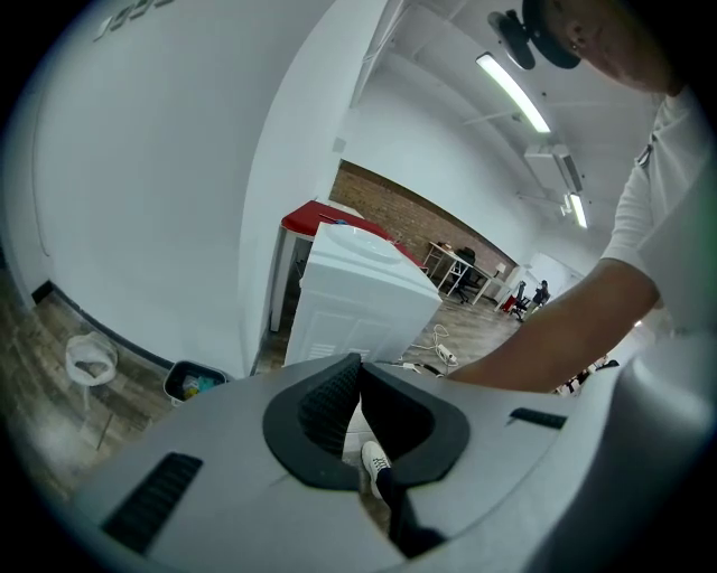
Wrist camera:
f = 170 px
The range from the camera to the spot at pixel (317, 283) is 26.1 centimetres.
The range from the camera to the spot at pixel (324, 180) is 216.1 centimetres.
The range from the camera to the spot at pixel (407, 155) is 221.3 centimetres.
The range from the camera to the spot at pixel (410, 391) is 6.8 centimetres.
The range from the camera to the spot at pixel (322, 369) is 8.1 centimetres.
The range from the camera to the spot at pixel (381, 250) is 34.6 centimetres.
